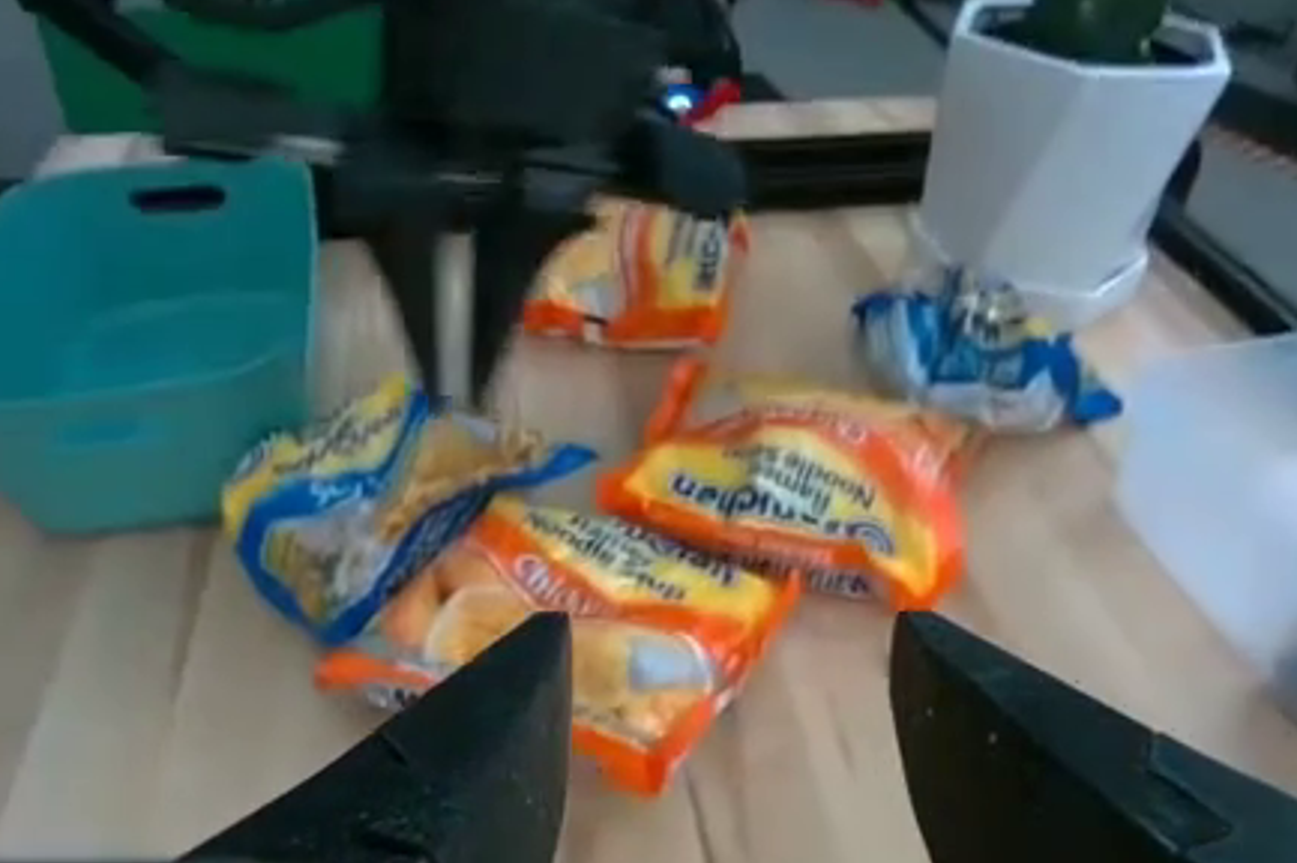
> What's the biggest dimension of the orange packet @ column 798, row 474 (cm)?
13.2cm end to end.
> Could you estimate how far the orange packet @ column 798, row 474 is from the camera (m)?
0.387m, roughly.
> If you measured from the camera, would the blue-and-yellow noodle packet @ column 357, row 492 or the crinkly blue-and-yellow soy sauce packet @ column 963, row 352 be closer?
Should be the blue-and-yellow noodle packet.
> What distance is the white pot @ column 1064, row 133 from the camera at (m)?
It's 0.457m away.
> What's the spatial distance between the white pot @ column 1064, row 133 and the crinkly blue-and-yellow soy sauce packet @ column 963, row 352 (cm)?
It comes to 12.5cm.
